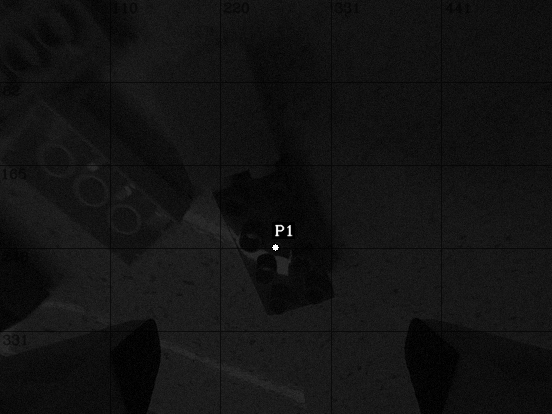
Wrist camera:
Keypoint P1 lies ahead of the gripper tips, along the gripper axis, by 5 centimeters.
